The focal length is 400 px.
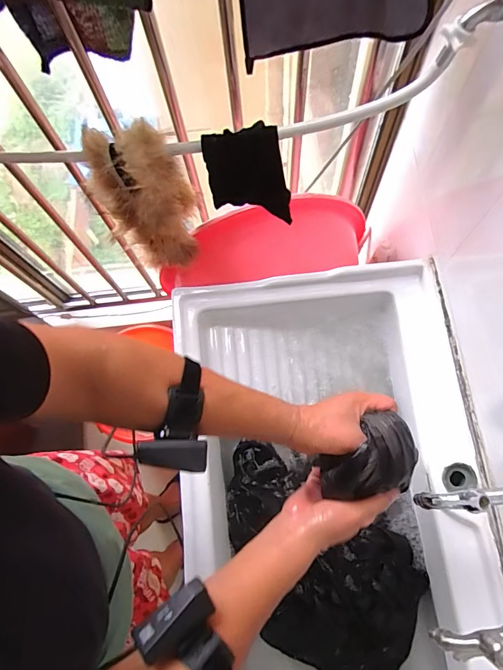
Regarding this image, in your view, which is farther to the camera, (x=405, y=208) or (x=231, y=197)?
(x=405, y=208)

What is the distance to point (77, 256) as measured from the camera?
152.1 centimetres

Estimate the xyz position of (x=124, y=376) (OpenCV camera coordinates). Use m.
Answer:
(-0.117, 0.043, 0.381)

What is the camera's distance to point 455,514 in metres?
0.60

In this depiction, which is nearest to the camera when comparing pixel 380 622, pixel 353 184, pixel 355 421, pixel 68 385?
pixel 68 385

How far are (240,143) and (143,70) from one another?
332 millimetres

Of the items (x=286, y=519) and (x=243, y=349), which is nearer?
(x=286, y=519)

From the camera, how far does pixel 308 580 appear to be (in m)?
0.66

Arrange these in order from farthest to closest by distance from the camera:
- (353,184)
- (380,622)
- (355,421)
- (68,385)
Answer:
1. (353,184)
2. (380,622)
3. (355,421)
4. (68,385)

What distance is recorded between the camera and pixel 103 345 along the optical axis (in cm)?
38.0

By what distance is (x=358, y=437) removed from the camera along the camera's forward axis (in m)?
0.42

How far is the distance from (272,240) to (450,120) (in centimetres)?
42.8

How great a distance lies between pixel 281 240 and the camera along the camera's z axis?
88.5cm

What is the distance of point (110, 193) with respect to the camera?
2.349 ft

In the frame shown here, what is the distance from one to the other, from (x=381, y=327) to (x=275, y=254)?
0.944ft

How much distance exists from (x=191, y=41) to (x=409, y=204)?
57.5cm

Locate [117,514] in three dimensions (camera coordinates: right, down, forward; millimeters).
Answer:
(-235, 328, 697)

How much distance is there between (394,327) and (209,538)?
0.54 meters

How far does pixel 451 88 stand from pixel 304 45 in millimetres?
324

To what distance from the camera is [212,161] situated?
64.8 cm

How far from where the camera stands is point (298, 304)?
792 millimetres

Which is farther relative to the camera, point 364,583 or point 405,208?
point 405,208

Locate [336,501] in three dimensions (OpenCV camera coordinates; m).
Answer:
(0.103, 0.201, 0.444)
